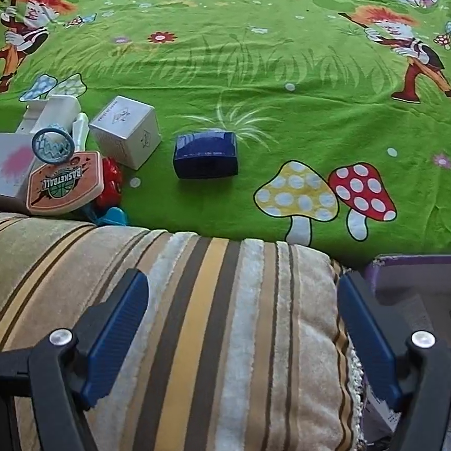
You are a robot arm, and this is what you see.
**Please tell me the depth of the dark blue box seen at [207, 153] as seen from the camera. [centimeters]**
23.7 cm

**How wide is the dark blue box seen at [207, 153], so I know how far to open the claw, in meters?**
0.048 m

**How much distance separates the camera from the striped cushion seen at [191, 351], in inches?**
4.7 in

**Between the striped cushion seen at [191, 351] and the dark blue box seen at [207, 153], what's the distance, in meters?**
0.150 m

